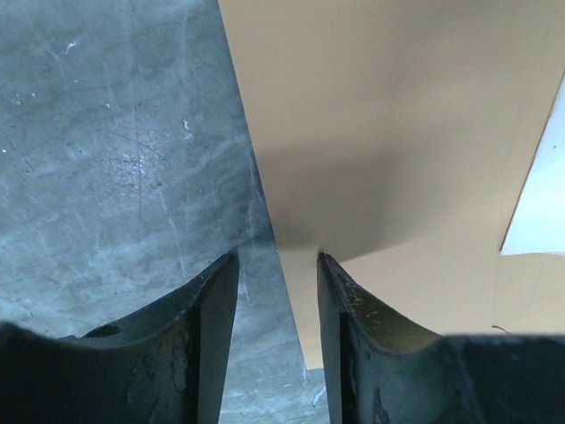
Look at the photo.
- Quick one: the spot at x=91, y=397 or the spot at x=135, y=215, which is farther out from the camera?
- The spot at x=135, y=215, by depth.
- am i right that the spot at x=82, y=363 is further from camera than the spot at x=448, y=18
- no
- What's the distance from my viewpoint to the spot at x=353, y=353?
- It's 6cm away.
